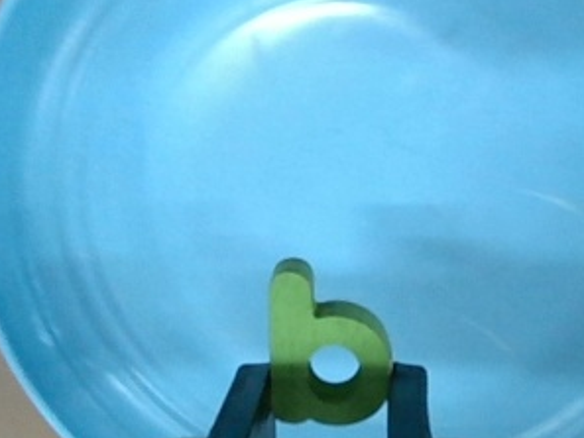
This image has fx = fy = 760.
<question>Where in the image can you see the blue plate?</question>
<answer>(x=95, y=63)</answer>
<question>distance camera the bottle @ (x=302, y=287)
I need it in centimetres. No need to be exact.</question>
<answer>No bottle visible.</answer>
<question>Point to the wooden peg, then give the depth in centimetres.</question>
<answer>No wooden peg visible.</answer>
